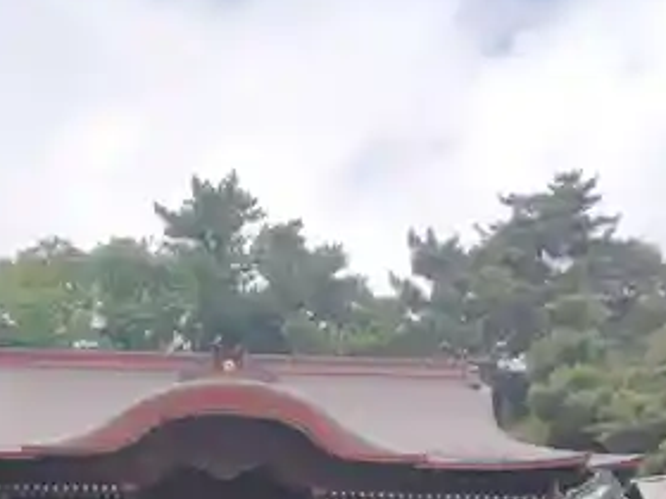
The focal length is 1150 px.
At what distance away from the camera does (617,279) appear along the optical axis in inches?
1610

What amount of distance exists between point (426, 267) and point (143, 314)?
35.7ft

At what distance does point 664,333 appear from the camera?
76.9 feet

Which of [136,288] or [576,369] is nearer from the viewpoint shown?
[576,369]

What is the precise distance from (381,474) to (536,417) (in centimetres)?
1654

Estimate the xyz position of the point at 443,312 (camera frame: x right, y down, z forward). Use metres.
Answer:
(3.98, 2.35, 42.62)

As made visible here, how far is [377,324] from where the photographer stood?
1637 inches

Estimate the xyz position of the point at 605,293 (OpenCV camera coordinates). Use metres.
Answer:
(9.16, 1.58, 40.35)

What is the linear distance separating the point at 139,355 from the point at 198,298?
20.2 metres

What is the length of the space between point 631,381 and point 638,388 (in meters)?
0.62

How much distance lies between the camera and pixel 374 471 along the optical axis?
1664cm

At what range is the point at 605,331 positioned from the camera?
36.8 meters

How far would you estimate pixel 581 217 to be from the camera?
4330 cm

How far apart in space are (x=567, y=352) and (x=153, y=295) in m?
16.1

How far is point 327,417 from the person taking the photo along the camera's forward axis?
1647 cm

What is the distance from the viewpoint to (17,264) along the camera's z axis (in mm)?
44278

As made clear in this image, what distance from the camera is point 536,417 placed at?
106 ft

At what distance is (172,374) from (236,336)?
20.2 m

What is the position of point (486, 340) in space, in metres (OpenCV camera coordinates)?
(5.35, 3.28, 41.26)
